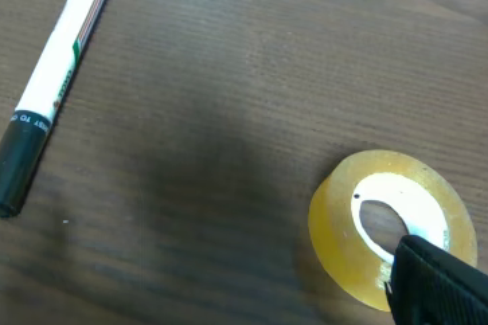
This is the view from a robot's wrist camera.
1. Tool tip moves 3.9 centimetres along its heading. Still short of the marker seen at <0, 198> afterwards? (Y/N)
Y
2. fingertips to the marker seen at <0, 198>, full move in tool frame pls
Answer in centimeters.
left: 6.5 centimetres / down: 2.6 centimetres / forward: 5.3 centimetres
